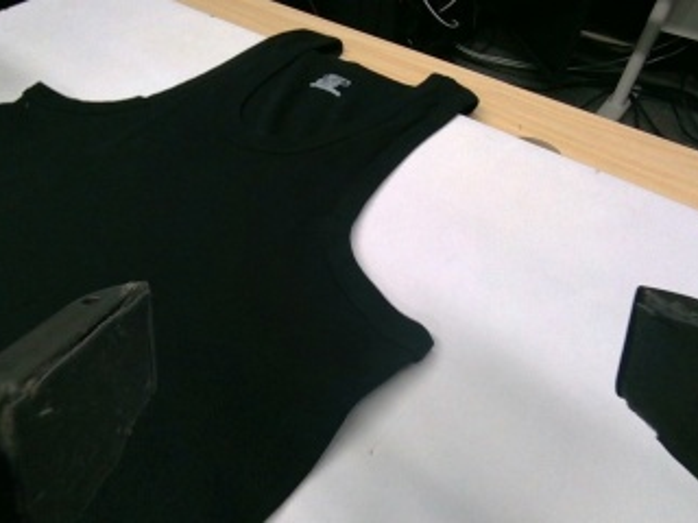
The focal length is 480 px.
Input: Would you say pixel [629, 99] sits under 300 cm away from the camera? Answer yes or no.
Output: yes
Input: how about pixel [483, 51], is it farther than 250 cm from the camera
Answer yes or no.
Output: no
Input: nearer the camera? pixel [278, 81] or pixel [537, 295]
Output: Pretty sure it's pixel [537, 295].
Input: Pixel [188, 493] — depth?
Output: Close to 19.5 cm.
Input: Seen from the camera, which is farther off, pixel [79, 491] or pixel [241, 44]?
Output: The more distant is pixel [241, 44].
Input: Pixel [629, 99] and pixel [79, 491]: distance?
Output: About 181.2 cm, straight-line.
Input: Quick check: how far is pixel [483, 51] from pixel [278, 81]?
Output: It's about 151.6 cm.
